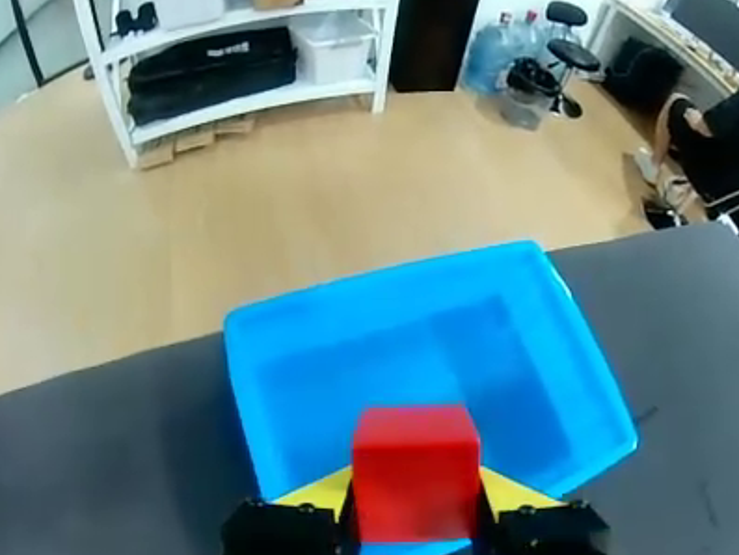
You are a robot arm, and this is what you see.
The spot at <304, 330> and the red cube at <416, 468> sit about 6.8 inches from each other.
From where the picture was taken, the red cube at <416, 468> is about 3.7 inches away.
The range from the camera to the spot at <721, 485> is 9.0 inches.
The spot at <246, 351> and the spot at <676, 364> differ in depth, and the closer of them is the spot at <246, 351>.
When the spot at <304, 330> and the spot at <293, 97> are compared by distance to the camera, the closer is the spot at <304, 330>.
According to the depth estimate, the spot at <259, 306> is 8.9 inches from the camera.
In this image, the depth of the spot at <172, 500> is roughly 8.8 inches.
